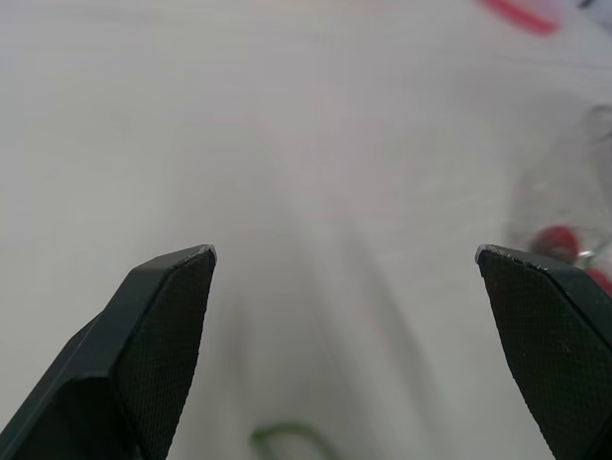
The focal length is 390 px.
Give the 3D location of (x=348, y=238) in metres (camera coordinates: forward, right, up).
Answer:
(0.209, 0.023, -0.005)

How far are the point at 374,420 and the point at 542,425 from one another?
94mm

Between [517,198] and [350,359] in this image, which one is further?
[517,198]

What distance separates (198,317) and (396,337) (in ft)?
0.395

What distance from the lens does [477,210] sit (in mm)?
261

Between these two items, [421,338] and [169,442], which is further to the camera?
[421,338]

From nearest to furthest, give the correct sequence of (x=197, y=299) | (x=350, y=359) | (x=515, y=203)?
1. (x=197, y=299)
2. (x=350, y=359)
3. (x=515, y=203)

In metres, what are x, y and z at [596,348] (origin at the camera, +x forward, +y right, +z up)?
(0.059, 0.045, -0.018)

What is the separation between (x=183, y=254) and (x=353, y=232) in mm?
136

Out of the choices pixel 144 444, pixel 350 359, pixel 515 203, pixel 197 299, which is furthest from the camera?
pixel 515 203

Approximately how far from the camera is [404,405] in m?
0.164

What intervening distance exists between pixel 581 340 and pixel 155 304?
71 millimetres

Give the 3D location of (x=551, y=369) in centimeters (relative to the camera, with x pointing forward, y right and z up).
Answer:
(6.9, 4.4, -2.5)

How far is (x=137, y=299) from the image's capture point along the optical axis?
0.067m

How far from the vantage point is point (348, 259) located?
0.201 meters

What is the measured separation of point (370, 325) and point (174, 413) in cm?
12.3

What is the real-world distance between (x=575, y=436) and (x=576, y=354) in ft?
0.044

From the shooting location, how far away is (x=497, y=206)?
0.888 feet

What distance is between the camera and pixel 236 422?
0.132 metres

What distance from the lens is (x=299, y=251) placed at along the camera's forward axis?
0.630ft

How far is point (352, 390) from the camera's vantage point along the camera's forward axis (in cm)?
16.1

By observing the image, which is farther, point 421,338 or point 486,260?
point 421,338

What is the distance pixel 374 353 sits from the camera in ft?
0.574
